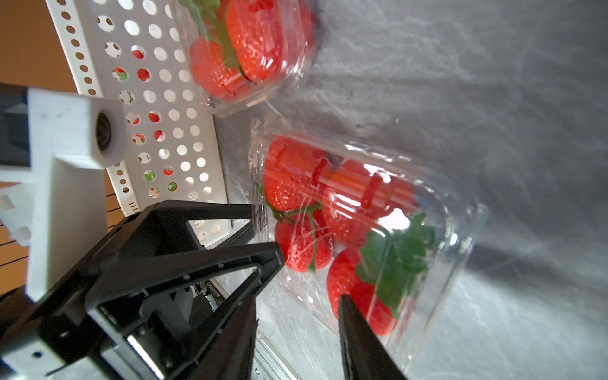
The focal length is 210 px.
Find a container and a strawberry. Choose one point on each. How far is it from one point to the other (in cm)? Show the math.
Container: at (256, 40), depth ≈ 9.3 cm
Strawberry: at (305, 239), depth ≈ 12.2 cm
Gap across the image ≈ 9.1 cm
Depth gap = 12.2 - 9.3 = 2.9 cm
Total distance = √(gap across the image² + depth gap²) = √(9.1² + 2.9²) = 9.6 cm
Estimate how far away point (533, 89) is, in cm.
6.6
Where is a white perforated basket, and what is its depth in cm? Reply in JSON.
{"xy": [104, 29], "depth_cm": 14.8}
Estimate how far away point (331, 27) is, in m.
0.104
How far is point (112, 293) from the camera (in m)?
0.090
